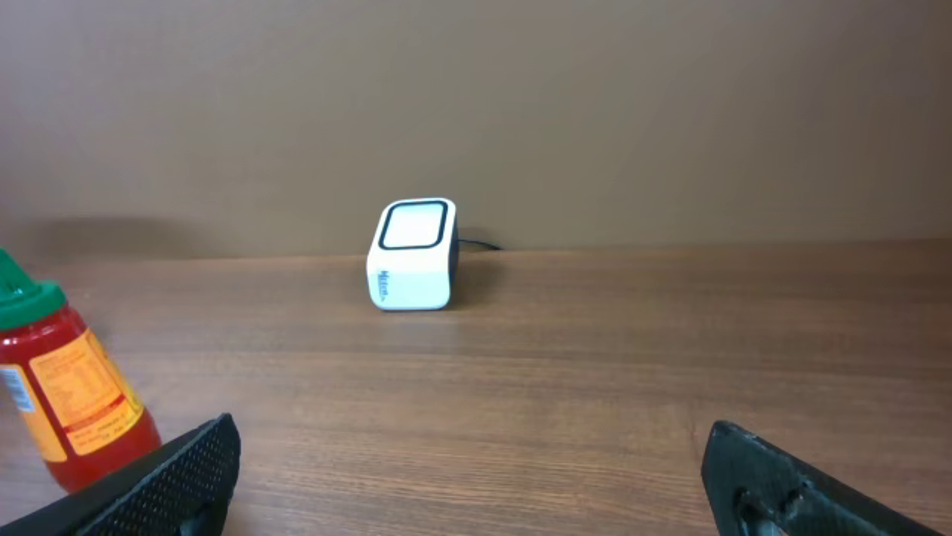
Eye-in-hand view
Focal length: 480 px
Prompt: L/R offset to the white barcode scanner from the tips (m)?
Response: It comes to 0.064 m left.

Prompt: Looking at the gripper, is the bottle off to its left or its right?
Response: Left, that's it.

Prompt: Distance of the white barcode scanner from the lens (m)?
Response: The white barcode scanner sits about 0.516 m away.

